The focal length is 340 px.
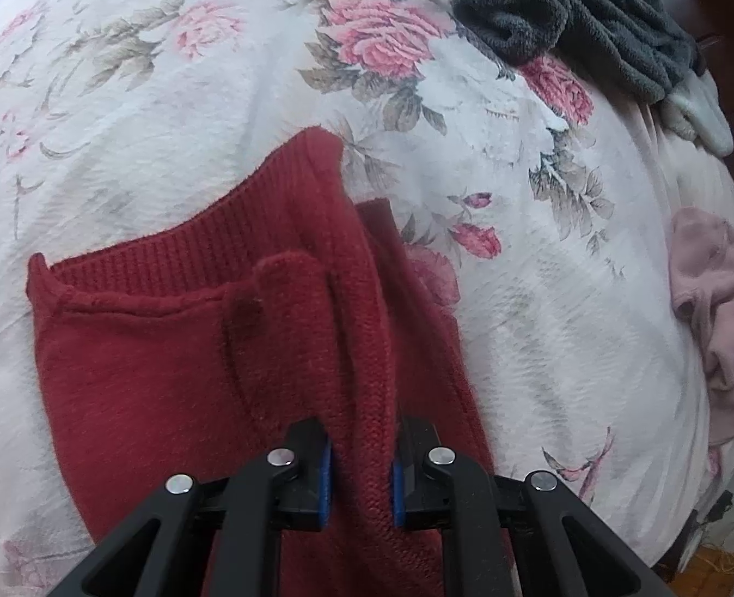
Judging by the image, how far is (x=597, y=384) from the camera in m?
0.237

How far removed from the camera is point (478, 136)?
0.234m

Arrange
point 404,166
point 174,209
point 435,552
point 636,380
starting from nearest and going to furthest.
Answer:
1. point 435,552
2. point 174,209
3. point 404,166
4. point 636,380

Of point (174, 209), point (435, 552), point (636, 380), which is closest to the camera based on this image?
point (435, 552)

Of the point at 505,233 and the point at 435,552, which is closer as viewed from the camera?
the point at 435,552

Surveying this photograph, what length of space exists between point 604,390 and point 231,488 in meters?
0.306

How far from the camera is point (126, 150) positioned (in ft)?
0.601

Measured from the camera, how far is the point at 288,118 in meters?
0.210

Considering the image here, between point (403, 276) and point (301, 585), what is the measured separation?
184 millimetres

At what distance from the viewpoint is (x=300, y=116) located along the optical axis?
211 mm

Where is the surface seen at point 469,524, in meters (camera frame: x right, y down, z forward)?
(0.019, 0.042, 0.050)

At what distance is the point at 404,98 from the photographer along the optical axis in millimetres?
228

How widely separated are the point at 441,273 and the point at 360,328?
12.8 cm

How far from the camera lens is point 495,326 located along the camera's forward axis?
0.696 ft

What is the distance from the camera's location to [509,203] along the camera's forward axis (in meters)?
0.230

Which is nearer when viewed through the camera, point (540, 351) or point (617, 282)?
point (540, 351)

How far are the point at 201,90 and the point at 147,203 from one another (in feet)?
0.335

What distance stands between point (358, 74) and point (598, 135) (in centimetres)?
28.6

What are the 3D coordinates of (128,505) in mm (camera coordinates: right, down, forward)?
(-122, 105, 113)

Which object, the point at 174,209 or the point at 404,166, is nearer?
the point at 174,209

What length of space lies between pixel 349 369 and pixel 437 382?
11.3 cm

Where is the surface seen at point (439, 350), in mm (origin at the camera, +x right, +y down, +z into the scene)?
(42, 30, 190)

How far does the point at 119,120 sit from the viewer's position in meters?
0.184
